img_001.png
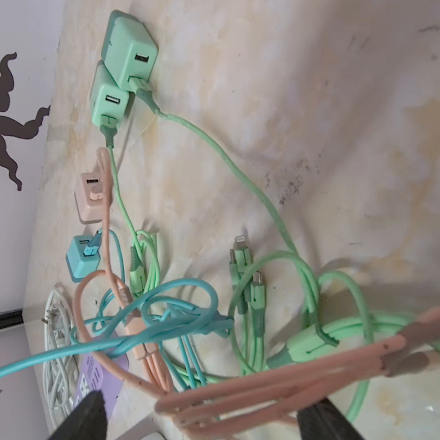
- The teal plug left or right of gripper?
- left
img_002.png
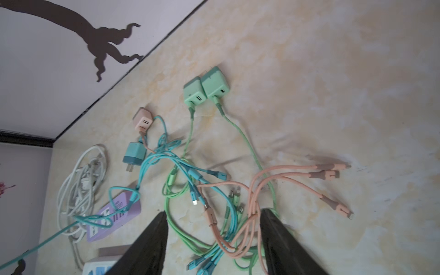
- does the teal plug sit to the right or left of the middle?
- left
